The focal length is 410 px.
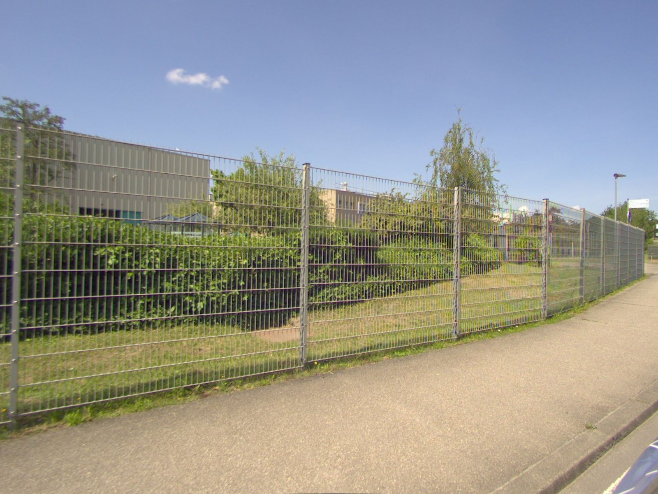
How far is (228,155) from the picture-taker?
3.79 meters

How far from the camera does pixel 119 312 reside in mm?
5276

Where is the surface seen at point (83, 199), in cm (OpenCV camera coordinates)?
(-2546, -475, 4266)

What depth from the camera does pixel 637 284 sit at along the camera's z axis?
13662mm

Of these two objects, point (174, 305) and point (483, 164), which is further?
point (483, 164)

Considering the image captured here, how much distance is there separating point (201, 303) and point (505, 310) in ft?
18.1

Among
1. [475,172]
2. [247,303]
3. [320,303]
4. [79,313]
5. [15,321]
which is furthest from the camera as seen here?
[475,172]

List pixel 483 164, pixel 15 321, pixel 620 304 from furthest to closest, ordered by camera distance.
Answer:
pixel 483 164
pixel 620 304
pixel 15 321

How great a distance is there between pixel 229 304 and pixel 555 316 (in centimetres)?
580

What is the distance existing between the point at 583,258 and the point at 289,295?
6569 mm

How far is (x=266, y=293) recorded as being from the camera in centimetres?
662

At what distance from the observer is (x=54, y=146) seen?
3552cm

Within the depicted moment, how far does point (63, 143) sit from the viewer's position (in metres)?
38.5

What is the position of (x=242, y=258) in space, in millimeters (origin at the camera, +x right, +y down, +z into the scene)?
(-1328, 168, 6317)

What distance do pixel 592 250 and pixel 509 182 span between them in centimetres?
1474

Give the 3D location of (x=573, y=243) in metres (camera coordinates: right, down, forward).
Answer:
(4.96, -0.06, 8.22)

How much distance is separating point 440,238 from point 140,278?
9583mm

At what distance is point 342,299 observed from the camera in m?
7.39

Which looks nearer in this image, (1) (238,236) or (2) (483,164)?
(1) (238,236)

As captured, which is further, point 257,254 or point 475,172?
point 475,172

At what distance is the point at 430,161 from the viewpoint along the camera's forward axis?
24.3m

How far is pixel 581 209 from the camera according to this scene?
28.2 ft

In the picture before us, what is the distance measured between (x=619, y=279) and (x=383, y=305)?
9.45 meters
